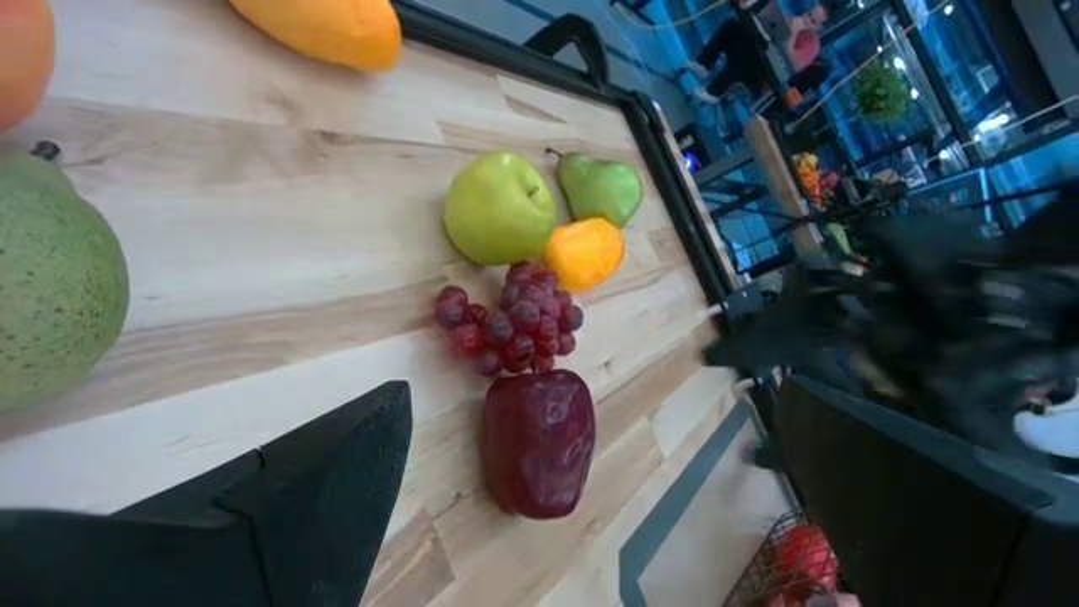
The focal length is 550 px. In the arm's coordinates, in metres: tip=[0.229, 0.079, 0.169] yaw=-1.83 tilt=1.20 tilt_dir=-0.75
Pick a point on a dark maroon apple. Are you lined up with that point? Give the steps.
Dark maroon apple: pixel (536, 440)
Going straight down, the gripper lands at: (202, 535)
Error right in the image ≈ 0.132 m
Error up in the image ≈ 0.065 m
Image right, in the arm's axes = (cos(yaw), sin(yaw)) = (cos(-1.83), sin(-1.83)) = (-0.256, -0.967)
Image up, in the arm's axes = (-sin(yaw), cos(yaw)) = (0.967, -0.256)
Move = error right × image right + error up × image up = 0.132 × (-0.256, -0.967) + 0.065 × (0.967, -0.256) = (0.029, -0.144) m
Goal = tip + move = (0.229, 0.079) + (0.029, -0.144) = (0.258, -0.065) m
Length of the move = √(0.029² + (-0.144)²) = 0.147 m
Lined up (within 0.02 m)? 0.147 ≥ 0.02, so no
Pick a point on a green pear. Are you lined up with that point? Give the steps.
Green pear: pixel (601, 182)
Going straight down, the gripper lands at: (202, 535)
Error right in the image ≈ 0.215 m
Error up in the image ≈ 0.339 m
Image right, in the arm's axes = (cos(yaw), sin(yaw)) = (cos(-1.83), sin(-1.83)) = (-0.256, -0.967)
Image up, in the arm's axes = (-sin(yaw), cos(yaw)) = (0.967, -0.256)
Move = error right × image right + error up × image up = 0.215 × (-0.256, -0.967) + 0.339 × (0.967, -0.256) = (0.273, -0.295) m
Goal = tip + move = (0.229, 0.079) + (0.273, -0.295) = (0.502, -0.216) m
Length of the move = √(0.273² + (-0.295)²) = 0.402 m
Lined up (within 0.02 m)? 0.402 ≥ 0.02, so no
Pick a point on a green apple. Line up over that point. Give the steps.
Green apple: pixel (499, 213)
Going straight down, the gripper lands at: (202, 535)
Error right in the image ≈ 0.094 m
Error up in the image ≈ 0.208 m
Image right, in the arm's axes = (cos(yaw), sin(yaw)) = (cos(-1.83), sin(-1.83)) = (-0.256, -0.967)
Image up, in the arm's axes = (-sin(yaw), cos(yaw)) = (0.967, -0.256)
Move = error right × image right + error up × image up = 0.094 × (-0.256, -0.967) + 0.208 × (0.967, -0.256) = (0.177, -0.144) m
Goal = tip + move = (0.229, 0.079) + (0.177, -0.144) = (0.406, -0.065) m
Length of the move = √(0.177² + (-0.144)²) = 0.228 m
Lined up already (within 0.02 m)? 0.228 ≥ 0.02, so no
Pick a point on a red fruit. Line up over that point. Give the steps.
Red fruit: pixel (567, 343)
Going straight down, the gripper lands at: (202, 535)
Error right in the image ≈ 0.170 m
Error up in the image ≈ 0.147 m
Image right, in the arm's axes = (cos(yaw), sin(yaw)) = (cos(-1.83), sin(-1.83)) = (-0.256, -0.967)
Image up, in the arm's axes = (-sin(yaw), cos(yaw)) = (0.967, -0.256)
Move = error right × image right + error up × image up = 0.170 × (-0.256, -0.967) + 0.147 × (0.967, -0.256) = (0.099, -0.202) m
Goal = tip + move = (0.229, 0.079) + (0.099, -0.202) = (0.328, -0.123) m
Length of the move = √(0.099² + (-0.202)²) = 0.225 m
Lined up already (within 0.02 m)? 0.225 ≥ 0.02, so no
